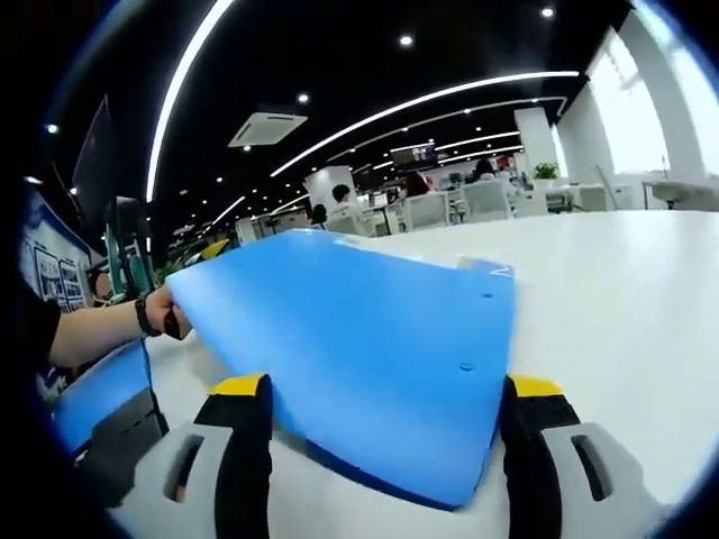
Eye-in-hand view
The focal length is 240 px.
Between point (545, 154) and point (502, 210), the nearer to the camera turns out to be point (502, 210).
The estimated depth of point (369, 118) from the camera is 3.60 metres.
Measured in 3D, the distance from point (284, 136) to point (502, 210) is 3.40 metres.
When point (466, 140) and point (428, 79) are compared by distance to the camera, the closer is point (428, 79).
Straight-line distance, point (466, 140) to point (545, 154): 2.05 metres.
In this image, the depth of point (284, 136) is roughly 3.16 metres.
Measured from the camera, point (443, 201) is 2.23 metres away.
